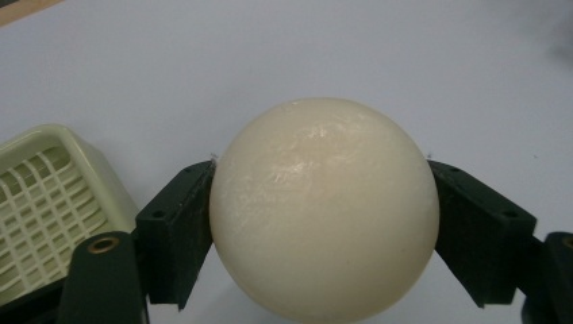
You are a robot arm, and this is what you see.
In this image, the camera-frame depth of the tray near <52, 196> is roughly 18 cm.
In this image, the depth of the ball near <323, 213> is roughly 7 cm.
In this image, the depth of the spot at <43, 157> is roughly 19 cm.
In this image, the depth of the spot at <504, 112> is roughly 22 cm.
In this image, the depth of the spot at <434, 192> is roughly 8 cm.
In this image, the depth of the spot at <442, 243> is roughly 9 cm.
